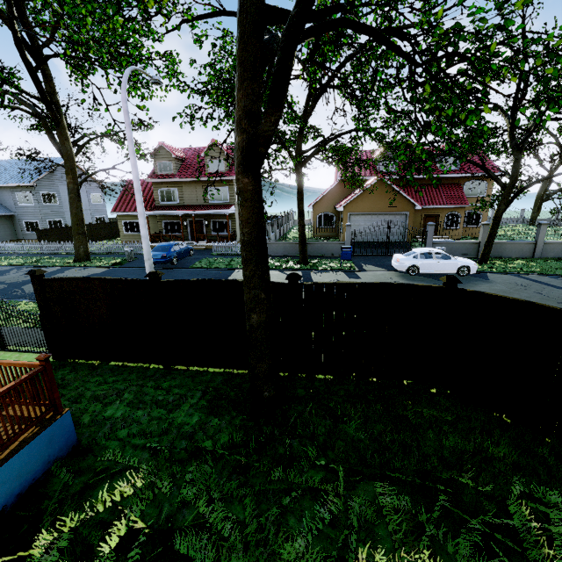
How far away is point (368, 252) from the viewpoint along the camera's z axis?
2283 centimetres

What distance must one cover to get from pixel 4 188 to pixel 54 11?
20085 mm

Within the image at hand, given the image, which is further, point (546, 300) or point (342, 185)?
point (342, 185)

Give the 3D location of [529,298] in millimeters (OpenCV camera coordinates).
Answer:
(11049, 763, 12516)

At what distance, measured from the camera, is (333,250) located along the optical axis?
72.0 feet

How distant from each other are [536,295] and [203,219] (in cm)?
2486

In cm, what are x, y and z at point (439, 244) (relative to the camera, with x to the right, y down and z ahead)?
(1177, -271, 2086)

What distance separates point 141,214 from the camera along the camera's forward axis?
1002 centimetres

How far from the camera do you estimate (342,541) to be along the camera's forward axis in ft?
11.6

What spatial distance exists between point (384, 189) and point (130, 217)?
24992mm

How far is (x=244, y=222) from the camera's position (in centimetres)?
497

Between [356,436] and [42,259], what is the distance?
92.2 ft

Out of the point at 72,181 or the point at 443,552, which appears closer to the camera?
the point at 443,552

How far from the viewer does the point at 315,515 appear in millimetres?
3838

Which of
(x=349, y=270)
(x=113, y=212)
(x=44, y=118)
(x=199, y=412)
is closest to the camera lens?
(x=199, y=412)

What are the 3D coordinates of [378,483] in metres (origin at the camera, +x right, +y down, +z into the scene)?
(1.45, 3.01, 4.18)

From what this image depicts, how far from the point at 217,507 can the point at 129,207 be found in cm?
3063

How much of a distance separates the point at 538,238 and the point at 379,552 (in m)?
24.3

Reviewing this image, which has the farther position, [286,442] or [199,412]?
[199,412]

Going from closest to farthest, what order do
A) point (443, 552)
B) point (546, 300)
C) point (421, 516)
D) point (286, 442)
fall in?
point (443, 552) → point (421, 516) → point (286, 442) → point (546, 300)

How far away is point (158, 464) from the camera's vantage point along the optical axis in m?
4.64

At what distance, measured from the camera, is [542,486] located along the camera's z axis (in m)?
4.21

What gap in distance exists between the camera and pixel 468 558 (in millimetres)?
3396
